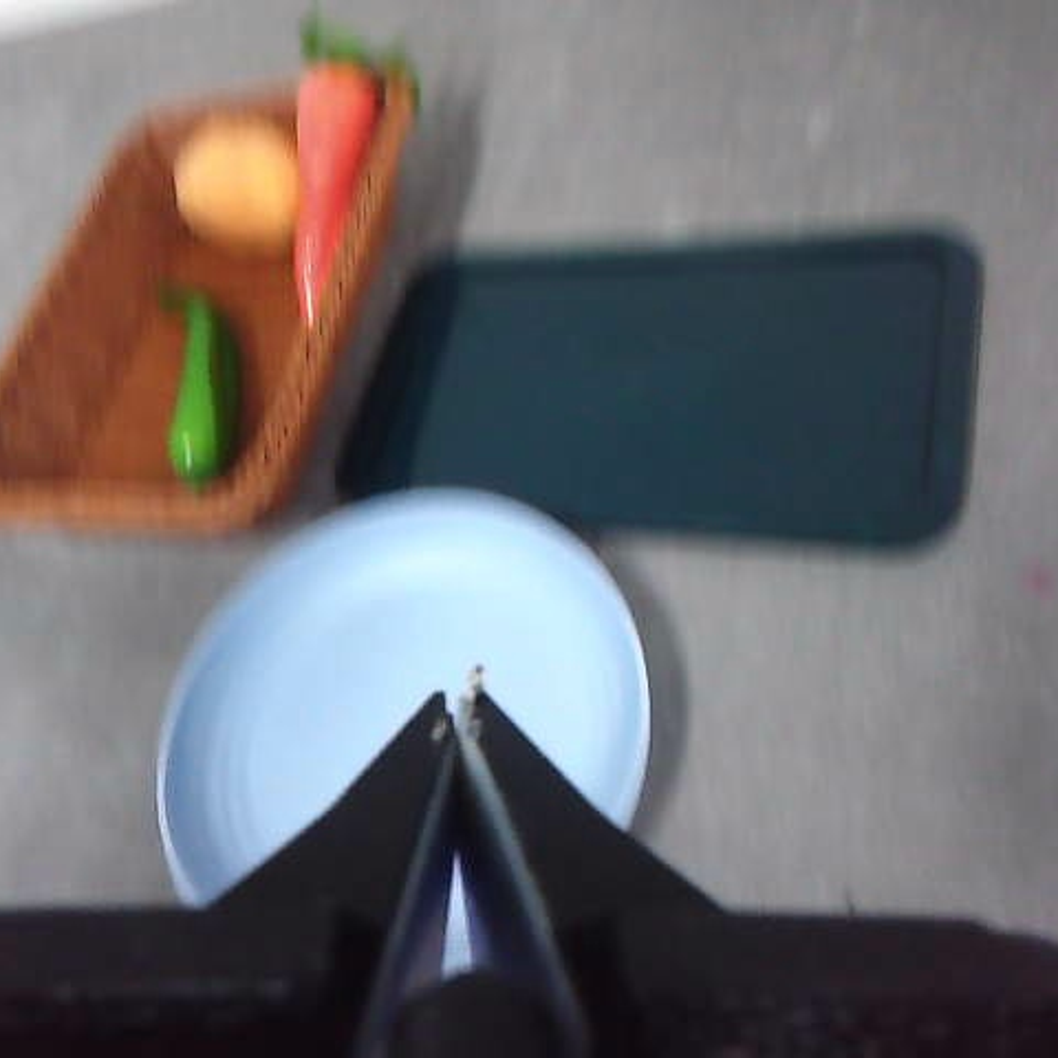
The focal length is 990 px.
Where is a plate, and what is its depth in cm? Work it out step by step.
Position in the image: (400, 640)
Edges: (160, 723), (640, 637)
Apparent size = √((640 − 160)² + (723 − 637)²) = 488 px
Actual size ≈ 19.6 cm
Distance from the camera = focal length × actual size ÷ apparent size = 990 × 19.6 ÷ 488 = 39.8 cm
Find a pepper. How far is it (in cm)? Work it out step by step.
Position in the image: (201, 395)
Edges: (177, 391), (239, 391)
Apparent size = 239 − 177 = 62 px
Actual size ≈ 3.1 cm
Distance from the camera = focal length × actual size ÷ apparent size = 990 × 3.1 ÷ 62 = 49.5 cm
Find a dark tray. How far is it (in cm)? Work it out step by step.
Position in the image: (684, 386)
Edges: (381, 356), (975, 392)
Apparent size = √((975 − 381)² + (392 − 356)²) = 595 px
Actual size ≈ 26.6 cm
Distance from the camera = focal length × actual size ÷ apparent size = 990 × 26.6 ÷ 595 = 44.3 cm
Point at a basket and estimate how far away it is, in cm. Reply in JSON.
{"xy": [69, 472], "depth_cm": 53.1}
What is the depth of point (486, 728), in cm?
11.6
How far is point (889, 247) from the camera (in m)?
0.429
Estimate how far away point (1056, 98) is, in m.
0.446
